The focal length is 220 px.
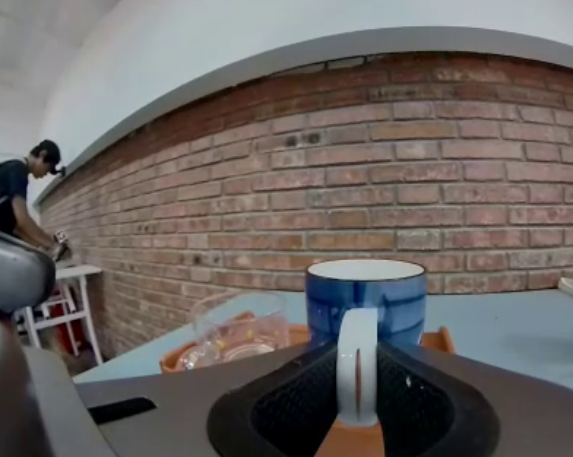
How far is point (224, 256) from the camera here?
0.75 meters

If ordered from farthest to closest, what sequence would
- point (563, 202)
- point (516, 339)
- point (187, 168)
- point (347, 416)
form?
point (187, 168), point (563, 202), point (516, 339), point (347, 416)

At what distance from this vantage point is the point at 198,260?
2.669 feet

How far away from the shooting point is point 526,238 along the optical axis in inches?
13.18

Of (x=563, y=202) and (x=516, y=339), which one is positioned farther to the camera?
(x=563, y=202)

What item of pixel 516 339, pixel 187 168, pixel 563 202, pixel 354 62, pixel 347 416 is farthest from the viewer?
pixel 187 168

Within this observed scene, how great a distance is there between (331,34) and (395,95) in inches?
9.08

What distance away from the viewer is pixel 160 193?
0.92 meters

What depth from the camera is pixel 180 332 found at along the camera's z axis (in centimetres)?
41.1

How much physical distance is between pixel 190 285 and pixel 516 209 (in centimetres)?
107.0

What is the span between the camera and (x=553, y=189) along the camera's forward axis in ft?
0.96

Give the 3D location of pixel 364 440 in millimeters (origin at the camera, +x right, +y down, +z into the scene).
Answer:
(36, 125, 93)

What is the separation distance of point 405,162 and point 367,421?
0.55 m

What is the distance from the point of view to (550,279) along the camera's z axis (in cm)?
29.5

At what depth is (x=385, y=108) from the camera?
509 mm

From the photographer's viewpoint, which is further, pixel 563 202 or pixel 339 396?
pixel 563 202

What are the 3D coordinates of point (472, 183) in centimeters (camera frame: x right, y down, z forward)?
(44.3, -11.9, 40.7)

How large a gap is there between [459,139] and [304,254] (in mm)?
519

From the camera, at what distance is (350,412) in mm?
85

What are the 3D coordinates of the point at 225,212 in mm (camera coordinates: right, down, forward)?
(-198, -52, 747)

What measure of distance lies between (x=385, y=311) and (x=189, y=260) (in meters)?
0.84

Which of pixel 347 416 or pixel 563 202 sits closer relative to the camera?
pixel 347 416

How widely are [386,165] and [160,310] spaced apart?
41.98 inches
